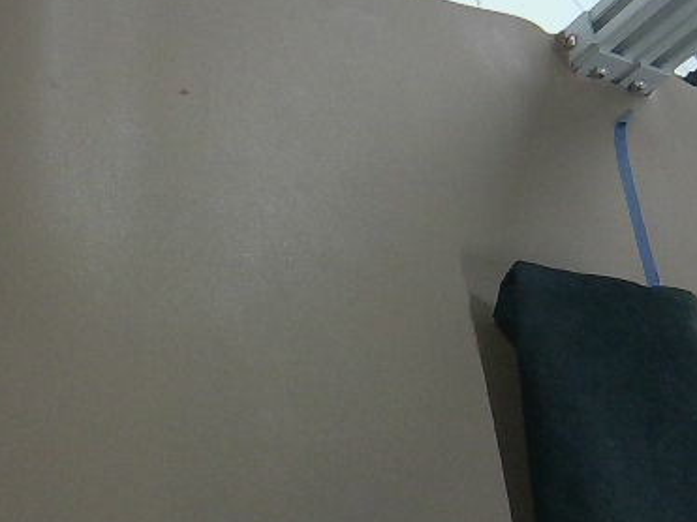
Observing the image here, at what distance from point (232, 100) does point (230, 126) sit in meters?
0.015

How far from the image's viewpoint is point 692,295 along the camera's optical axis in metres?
0.466

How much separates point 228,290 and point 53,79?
0.117m

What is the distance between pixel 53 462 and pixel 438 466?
162mm

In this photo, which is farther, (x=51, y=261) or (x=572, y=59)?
(x=572, y=59)

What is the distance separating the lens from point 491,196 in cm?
46.7

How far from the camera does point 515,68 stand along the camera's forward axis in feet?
1.721

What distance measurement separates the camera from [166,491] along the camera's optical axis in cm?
31.5

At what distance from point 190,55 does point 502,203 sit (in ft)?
0.593

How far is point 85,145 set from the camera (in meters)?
0.358

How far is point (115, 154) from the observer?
1.192ft

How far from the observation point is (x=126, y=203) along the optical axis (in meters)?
0.357

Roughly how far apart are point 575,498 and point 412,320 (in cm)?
10.4

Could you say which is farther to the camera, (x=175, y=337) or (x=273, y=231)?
(x=273, y=231)

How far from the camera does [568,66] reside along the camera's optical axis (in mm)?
544

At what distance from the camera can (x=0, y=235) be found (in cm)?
32.4

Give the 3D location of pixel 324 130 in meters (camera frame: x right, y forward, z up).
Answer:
(-0.012, 0.429, 0.064)

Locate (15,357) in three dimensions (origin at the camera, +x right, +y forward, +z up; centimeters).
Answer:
(-11.9, 30.7, -3.5)

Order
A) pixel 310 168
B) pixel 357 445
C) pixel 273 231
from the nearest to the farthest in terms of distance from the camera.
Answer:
pixel 357 445 → pixel 273 231 → pixel 310 168

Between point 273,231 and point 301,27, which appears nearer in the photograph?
point 273,231

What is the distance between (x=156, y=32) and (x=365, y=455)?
21.4 cm

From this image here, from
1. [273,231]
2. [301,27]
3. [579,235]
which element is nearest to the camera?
[273,231]

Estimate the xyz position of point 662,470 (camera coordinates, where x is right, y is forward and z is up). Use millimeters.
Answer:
(147, 428, -99)
